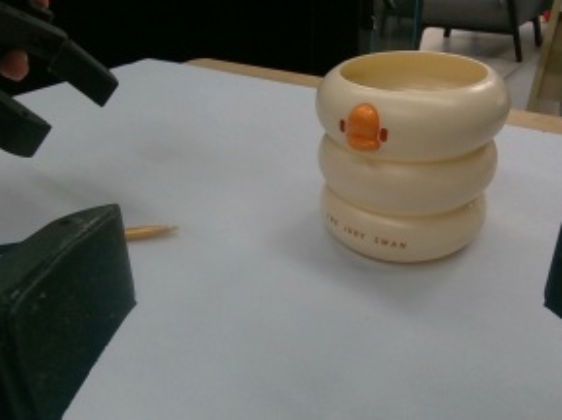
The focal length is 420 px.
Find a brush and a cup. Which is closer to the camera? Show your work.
Brush: at (59, 242), depth ≈ 6.9 cm
Cup: at (411, 154), depth ≈ 20.3 cm
Comparison: 6.9 < 20.3
Answer: brush
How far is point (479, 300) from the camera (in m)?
0.223
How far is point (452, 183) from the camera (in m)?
0.215
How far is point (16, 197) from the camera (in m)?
0.341
